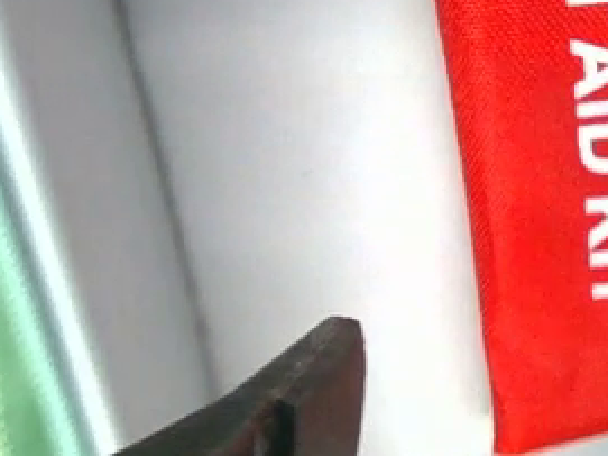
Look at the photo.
between point (149, 46) and point (301, 434) which is further from camera
point (149, 46)

Depth estimate for point (247, 230), please.
Estimated at 0.241 m.

Which is the more distant of point (61, 41) and point (411, 7)?
Point (411, 7) sits farther back.

